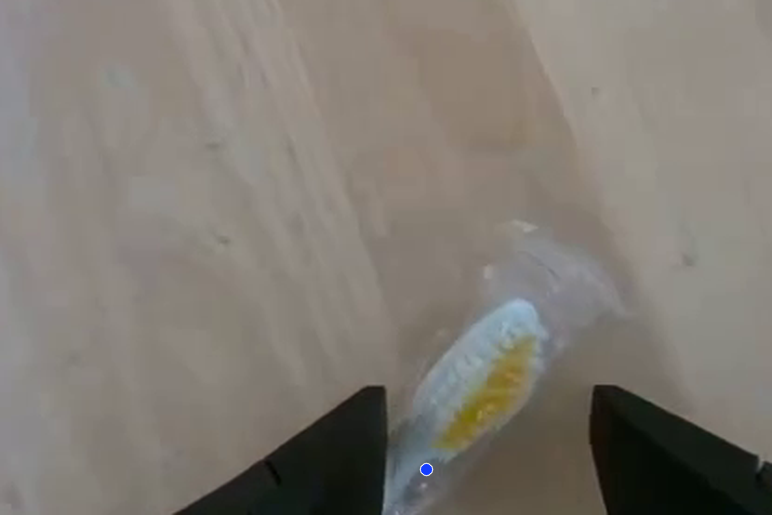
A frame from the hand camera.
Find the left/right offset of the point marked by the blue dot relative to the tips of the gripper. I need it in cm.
1.1 cm left.
